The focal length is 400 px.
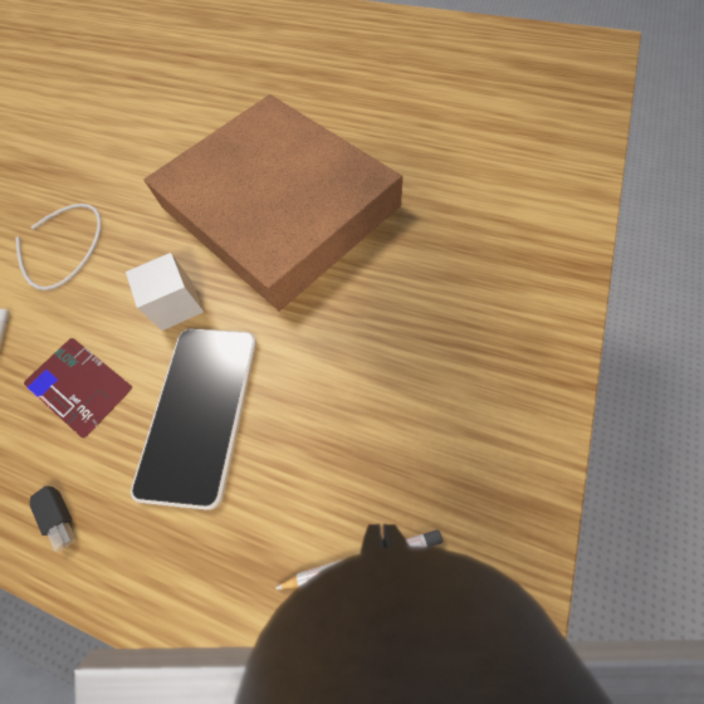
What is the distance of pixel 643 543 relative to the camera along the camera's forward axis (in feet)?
2.766

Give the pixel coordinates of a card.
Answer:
(78,387)

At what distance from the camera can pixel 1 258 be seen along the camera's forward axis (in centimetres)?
40.9

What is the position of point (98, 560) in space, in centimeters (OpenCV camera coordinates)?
(-18.0, 14.7, 28.3)

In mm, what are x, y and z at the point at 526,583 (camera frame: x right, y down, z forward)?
(113, 151, 260)

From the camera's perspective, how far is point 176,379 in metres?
0.329

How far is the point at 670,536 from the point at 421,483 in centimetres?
88.5

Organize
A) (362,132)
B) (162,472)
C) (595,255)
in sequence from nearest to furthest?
(162,472) < (595,255) < (362,132)

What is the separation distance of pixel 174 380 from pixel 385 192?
0.246 meters

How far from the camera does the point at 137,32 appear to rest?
0.571 meters

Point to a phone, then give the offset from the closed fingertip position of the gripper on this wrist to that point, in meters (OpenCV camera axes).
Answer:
(196, 420), offset (-0.132, -0.011, 0.177)

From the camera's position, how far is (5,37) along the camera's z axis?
0.590 meters

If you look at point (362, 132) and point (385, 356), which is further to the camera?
point (362, 132)

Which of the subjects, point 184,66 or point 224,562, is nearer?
point 224,562

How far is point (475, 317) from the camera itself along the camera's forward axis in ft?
1.127

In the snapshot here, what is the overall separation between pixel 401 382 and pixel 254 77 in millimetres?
448

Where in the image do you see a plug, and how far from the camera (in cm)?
(52, 517), 28.7 cm

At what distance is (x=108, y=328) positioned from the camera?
36.4 centimetres

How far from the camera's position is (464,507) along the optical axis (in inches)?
11.09

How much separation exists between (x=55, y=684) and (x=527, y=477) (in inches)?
41.03

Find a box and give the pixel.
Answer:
(277,198)

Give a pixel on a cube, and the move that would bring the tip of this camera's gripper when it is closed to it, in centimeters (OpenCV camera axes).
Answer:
[164,292], offset (-16.4, -11.4, 19.1)
